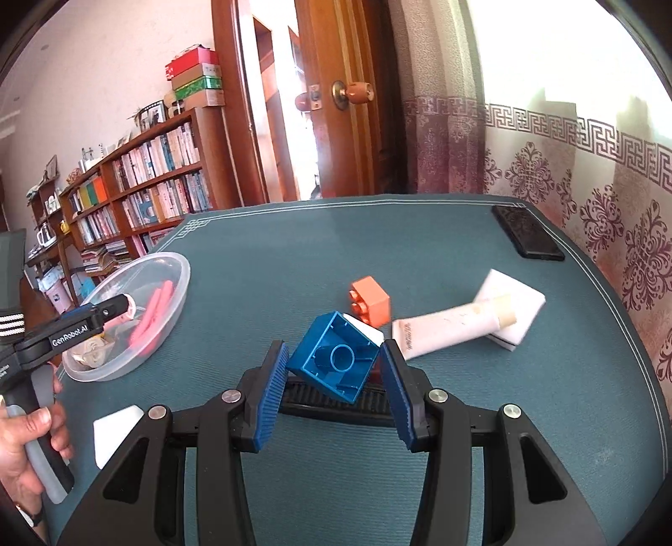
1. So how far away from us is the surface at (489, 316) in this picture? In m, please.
0.152 m
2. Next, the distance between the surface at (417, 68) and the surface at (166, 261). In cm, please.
65.2 cm
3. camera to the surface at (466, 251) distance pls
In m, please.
0.295 m
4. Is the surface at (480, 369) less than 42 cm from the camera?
yes
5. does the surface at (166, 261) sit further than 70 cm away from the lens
no
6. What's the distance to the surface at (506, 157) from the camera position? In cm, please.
37.9 cm
